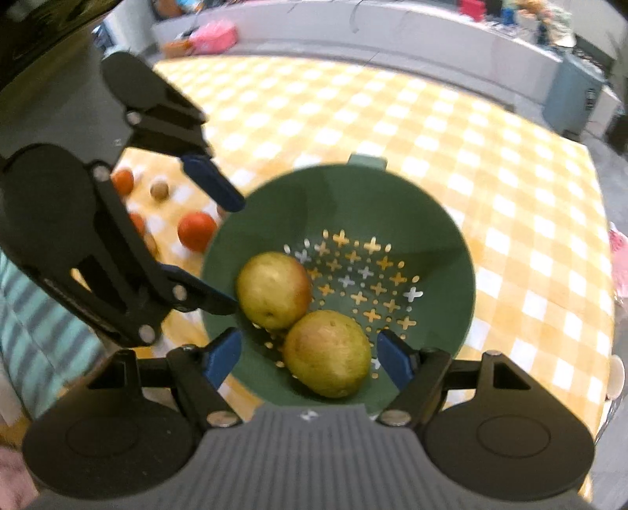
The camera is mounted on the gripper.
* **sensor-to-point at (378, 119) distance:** 387 mm
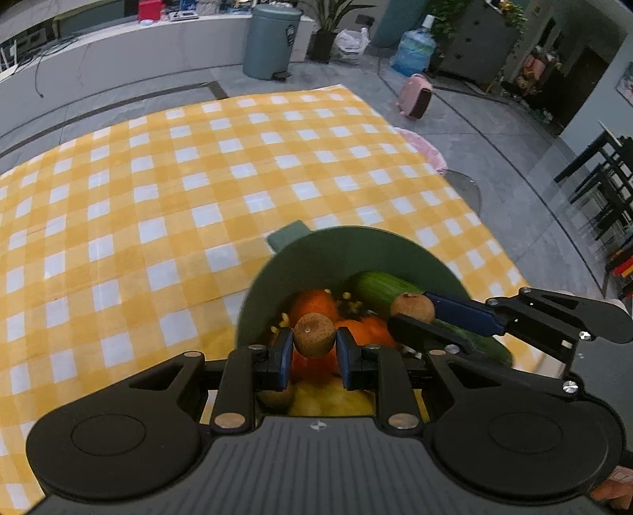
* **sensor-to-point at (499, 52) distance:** 2058 mm
